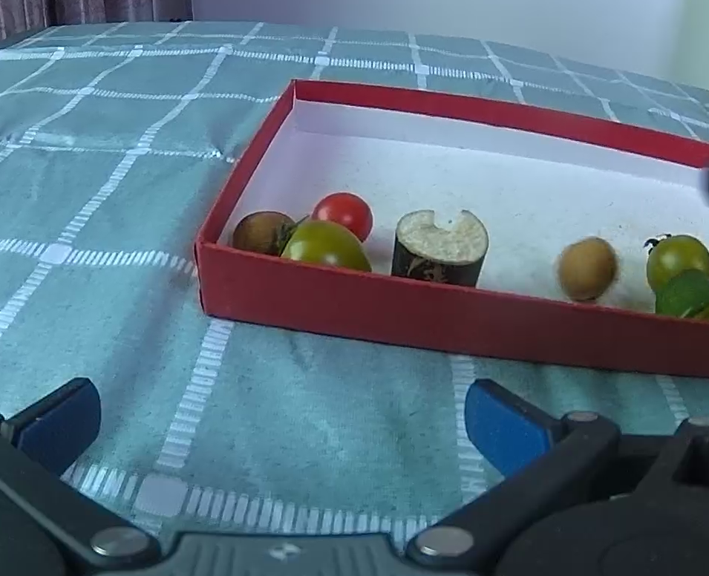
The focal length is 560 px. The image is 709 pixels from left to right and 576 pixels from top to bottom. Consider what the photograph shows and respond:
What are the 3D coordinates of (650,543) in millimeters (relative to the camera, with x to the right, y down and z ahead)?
(39, 33, 58)

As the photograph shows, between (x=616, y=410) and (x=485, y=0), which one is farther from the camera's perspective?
(x=485, y=0)

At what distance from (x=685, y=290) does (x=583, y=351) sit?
5.8cm

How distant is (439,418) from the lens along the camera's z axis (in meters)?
0.180

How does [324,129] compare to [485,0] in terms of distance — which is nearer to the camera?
[324,129]

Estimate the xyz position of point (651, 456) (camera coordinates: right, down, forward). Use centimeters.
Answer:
(5.5, 3.1, 8.7)

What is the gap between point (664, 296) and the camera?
209mm

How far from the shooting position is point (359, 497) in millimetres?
153

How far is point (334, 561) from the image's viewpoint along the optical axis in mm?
61

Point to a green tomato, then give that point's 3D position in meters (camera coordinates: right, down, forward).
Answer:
(678, 260), at (0.148, -0.010, 0.221)

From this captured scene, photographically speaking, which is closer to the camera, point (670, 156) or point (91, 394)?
point (91, 394)

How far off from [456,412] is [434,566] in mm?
125

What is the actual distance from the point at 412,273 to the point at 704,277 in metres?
0.132

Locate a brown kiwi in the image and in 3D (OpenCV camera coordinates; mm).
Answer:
(586, 269), at (101, -7, 225)

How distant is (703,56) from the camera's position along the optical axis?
0.903m

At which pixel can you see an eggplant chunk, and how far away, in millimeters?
[440,257], 191 millimeters

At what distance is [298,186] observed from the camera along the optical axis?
11.33 inches

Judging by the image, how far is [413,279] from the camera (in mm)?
196

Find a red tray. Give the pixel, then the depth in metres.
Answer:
[523, 326], 0.188 metres

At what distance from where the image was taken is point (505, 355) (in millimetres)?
200

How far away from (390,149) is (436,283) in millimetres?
171

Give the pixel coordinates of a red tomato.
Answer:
(343, 216)
